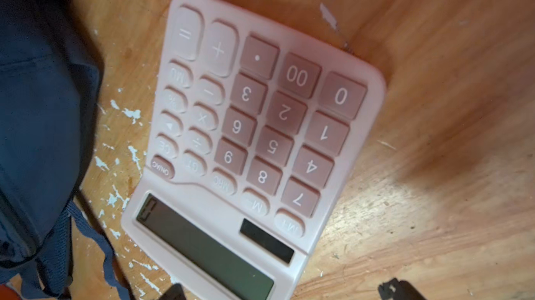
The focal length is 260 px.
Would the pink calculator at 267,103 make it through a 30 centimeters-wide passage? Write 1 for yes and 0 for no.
1
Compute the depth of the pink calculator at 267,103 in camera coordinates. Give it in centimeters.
12.4 centimeters.
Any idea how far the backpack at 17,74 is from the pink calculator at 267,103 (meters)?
0.166 meters.
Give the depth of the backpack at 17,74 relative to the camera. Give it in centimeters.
16.1 centimeters.
